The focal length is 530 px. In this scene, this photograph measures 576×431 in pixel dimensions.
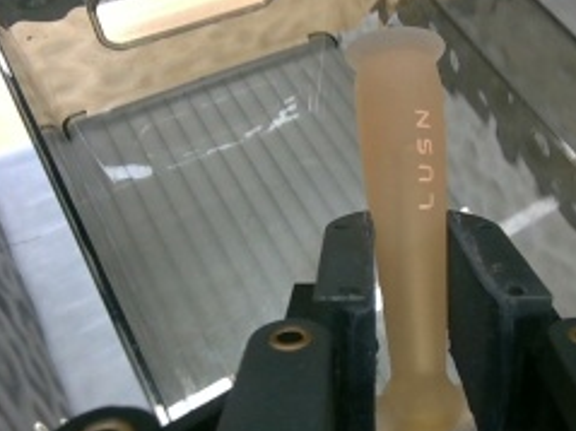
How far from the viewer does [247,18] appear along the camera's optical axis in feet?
0.87

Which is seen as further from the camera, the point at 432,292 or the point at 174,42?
the point at 174,42

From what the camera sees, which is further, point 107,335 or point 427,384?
point 107,335

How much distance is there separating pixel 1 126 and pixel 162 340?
13.1 cm

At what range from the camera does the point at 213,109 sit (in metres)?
0.27

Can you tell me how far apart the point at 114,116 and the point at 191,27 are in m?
0.06

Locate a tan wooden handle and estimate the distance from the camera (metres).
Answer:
(406,220), 0.084 metres

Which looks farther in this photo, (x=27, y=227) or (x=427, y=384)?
(x=27, y=227)

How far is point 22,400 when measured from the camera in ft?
0.52

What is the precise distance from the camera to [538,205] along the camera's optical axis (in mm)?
240

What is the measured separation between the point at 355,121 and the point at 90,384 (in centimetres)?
16.6

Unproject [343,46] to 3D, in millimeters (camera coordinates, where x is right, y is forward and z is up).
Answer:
(32, 289, 93)

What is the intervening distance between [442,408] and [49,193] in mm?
211

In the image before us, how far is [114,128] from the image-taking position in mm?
262

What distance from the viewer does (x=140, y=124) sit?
0.865 feet

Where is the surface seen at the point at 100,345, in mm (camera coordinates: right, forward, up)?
(-71, 214, -50)

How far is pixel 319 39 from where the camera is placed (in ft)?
0.96

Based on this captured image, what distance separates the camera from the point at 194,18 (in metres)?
0.25
